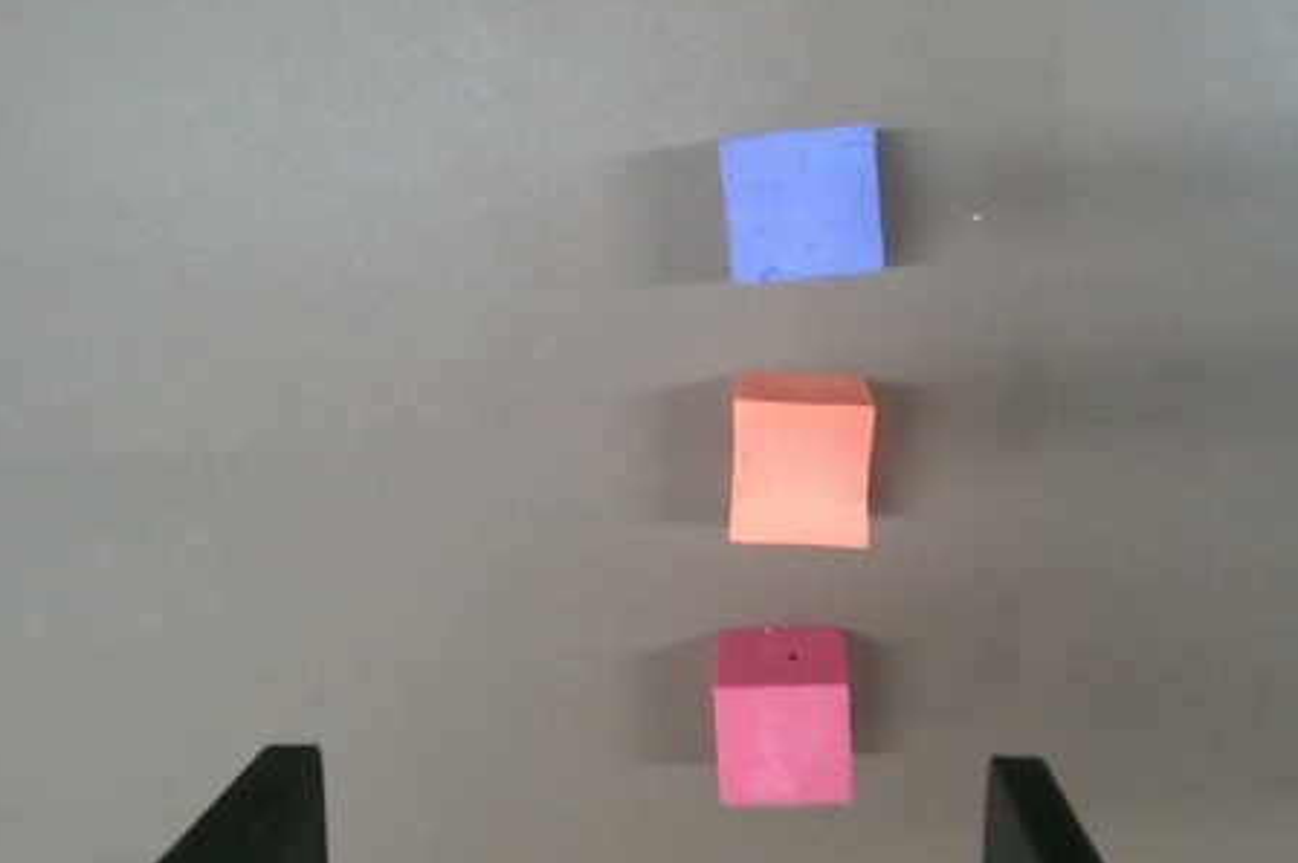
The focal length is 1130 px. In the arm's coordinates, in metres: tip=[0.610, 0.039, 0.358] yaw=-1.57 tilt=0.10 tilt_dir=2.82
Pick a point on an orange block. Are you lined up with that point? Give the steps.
Orange block: at (798, 427)
Spot straight below the gripper: (729, 386)
Offset right in the picture ≈ 0.030 m
Offset up in the picture ≈ -0.008 m
Picture right, in the arm's axes = (cos(yaw), sin(yaw)) = (cos(-1.57), sin(-1.57)) = (0.001, -1.000)
Picture up, in the arm's axes = (-sin(yaw), cos(yaw)) = (1.000, 0.001)
Move = offset right × picture right + offset up × picture up = 0.030 × (0.001, -1.000) + (-0.008) × (1.000, 0.001) = (-0.008, -0.030) m
New position = tip + move = (0.610, 0.039) + (-0.008, -0.030) = (0.602, 0.009) m
Length of the move = √((-0.008)² + (-0.030)²) = 0.031 m
Lined up (within 0.02 m)? 0.031 ≥ 0.02, so no
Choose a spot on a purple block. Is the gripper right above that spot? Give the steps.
Purple block: at (798, 186)
Spot straight below the gripper: (729, 386)
Offset right in the picture ≈ 0.030 m
Offset up in the picture ≈ 0.091 m
Picture right, in the arm's axes = (cos(yaw), sin(yaw)) = (cos(-1.57), sin(-1.57)) = (0.001, -1.000)
Picture up, in the arm's axes = (-sin(yaw), cos(yaw)) = (1.000, 0.001)
Move = offset right × picture right + offset up × picture up = 0.030 × (0.001, -1.000) + 0.091 × (1.000, 0.001) = (0.091, -0.030) m
New position = tip + move = (0.610, 0.039) + (0.091, -0.030) = (0.701, 0.009) m
Length of the move = √(0.091² + (-0.030)²) = 0.096 m
Lined up (within 0.02 m)? 0.096 ≥ 0.02, so no
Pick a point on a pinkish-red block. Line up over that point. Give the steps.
Pinkish-red block: at (780, 679)
Spot straight below the gripper: (729, 386)
Offset right in the picture ≈ 0.022 m
Offset up in the picture ≈ -0.125 m
Picture right, in the arm's axes = (cos(yaw), sin(yaw)) = (cos(-1.57), sin(-1.57)) = (0.001, -1.000)
Picture up, in the arm's axes = (-sin(yaw), cos(yaw)) = (1.000, 0.001)
Move = offset right × picture right + offset up × picture up = 0.022 × (0.001, -1.000) + (-0.125) × (1.000, 0.001) = (-0.125, -0.022) m
New position = tip + move = (0.610, 0.039) + (-0.125, -0.022) = (0.485, 0.017) m
Length of the move = √((-0.125)² + (-0.022)²) = 0.127 m
Lined up before moving (within 0.02 m)? 0.127 ≥ 0.02, so no
